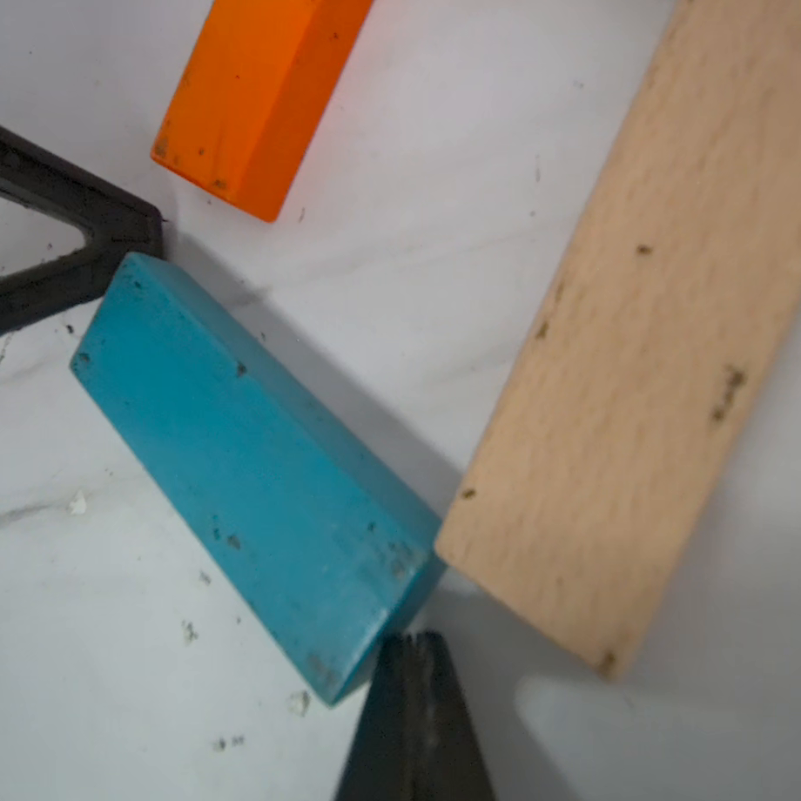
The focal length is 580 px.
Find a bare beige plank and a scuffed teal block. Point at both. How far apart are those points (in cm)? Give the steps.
Bare beige plank: at (703, 274), depth ≈ 7.5 cm
Scuffed teal block: at (245, 464), depth ≈ 10.0 cm
Offset across the image ≈ 7.2 cm
Depth offset = 10.0 - 7.5 = 2.5 cm
Straight-line distance = √(offset across the image² + depth offset²) = √(7.2² + 2.5²) = 7.6 cm
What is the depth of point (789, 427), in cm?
8.0
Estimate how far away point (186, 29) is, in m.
0.149
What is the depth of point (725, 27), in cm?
7.7
